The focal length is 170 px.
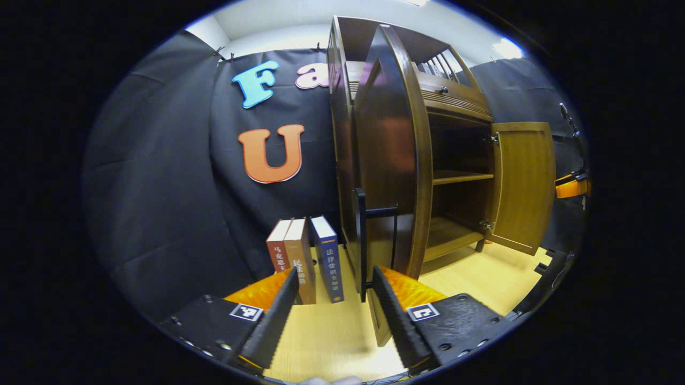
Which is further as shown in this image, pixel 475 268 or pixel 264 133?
pixel 264 133

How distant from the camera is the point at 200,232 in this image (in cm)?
48.9

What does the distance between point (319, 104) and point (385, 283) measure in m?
0.826

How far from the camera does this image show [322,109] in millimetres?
708

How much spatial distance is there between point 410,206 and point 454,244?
559 mm

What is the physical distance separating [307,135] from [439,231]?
73.3cm

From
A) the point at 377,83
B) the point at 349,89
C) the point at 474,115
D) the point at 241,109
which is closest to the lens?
the point at 377,83

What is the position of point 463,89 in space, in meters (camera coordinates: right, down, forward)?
(0.390, -0.377, 0.329)

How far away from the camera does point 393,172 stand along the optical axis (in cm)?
13.2

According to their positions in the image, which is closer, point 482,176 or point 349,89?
point 349,89

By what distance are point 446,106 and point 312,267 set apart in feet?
2.148

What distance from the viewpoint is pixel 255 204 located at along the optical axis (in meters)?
0.718

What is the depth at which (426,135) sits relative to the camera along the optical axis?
0.278 feet

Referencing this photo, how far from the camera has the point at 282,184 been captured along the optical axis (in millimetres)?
732

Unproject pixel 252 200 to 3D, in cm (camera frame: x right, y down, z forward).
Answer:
(-39.8, 2.9, 71.2)

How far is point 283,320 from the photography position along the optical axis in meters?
0.077

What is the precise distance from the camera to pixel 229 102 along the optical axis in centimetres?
58.4

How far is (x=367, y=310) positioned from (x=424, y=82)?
27.97 inches

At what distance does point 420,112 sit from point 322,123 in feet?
2.374

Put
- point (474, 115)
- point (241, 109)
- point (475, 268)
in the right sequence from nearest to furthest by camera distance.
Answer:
point (474, 115) → point (475, 268) → point (241, 109)

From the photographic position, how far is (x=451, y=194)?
0.676m

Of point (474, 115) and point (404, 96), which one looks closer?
point (404, 96)

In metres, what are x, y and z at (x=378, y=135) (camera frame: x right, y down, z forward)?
(0.040, -0.070, 0.166)
